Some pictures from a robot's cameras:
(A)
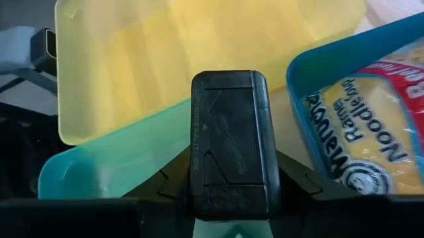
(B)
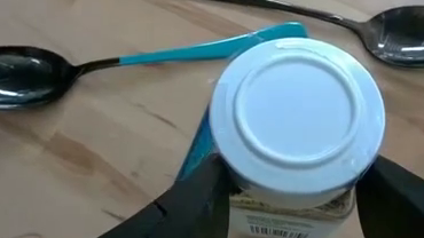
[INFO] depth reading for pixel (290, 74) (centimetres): 9.6
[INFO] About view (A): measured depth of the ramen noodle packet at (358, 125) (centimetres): 11.2
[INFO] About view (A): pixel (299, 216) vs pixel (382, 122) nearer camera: pixel (299, 216)
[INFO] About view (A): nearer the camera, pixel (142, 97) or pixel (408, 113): pixel (408, 113)
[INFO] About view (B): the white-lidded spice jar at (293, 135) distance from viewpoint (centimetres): 8.9
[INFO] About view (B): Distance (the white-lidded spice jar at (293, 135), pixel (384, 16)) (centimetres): 15.8
